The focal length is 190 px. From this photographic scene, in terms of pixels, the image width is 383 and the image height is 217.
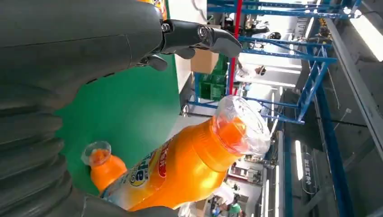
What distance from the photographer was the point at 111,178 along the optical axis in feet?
1.41

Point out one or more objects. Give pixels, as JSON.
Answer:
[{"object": "held bottle", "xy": [189, 167]}]

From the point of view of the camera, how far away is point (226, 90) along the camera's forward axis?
325.5cm

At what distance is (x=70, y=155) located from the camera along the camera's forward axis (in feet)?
1.33
